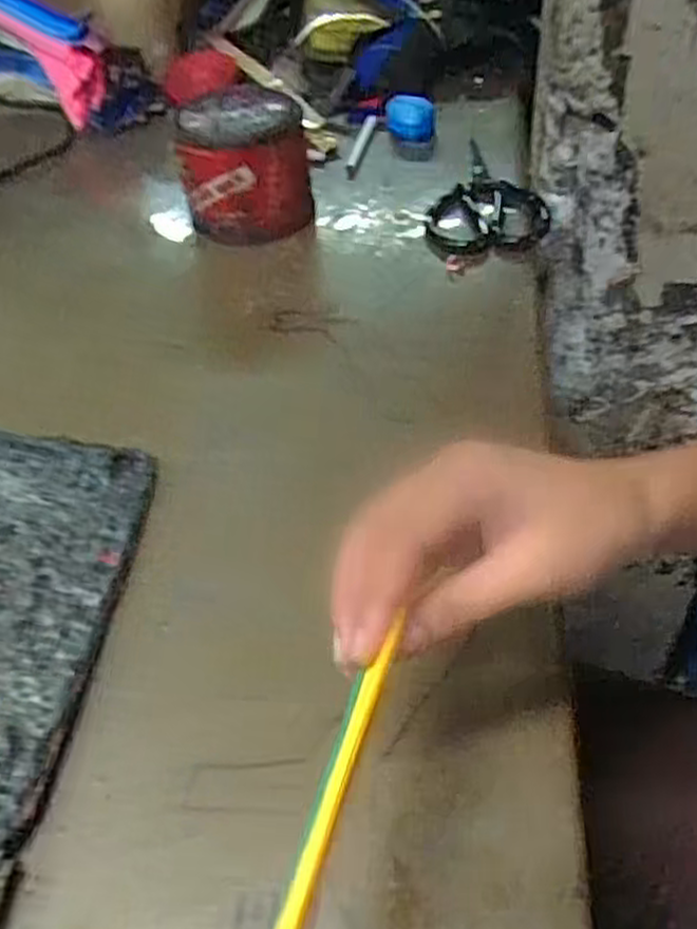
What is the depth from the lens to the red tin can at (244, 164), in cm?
66.4
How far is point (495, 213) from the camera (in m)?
0.681
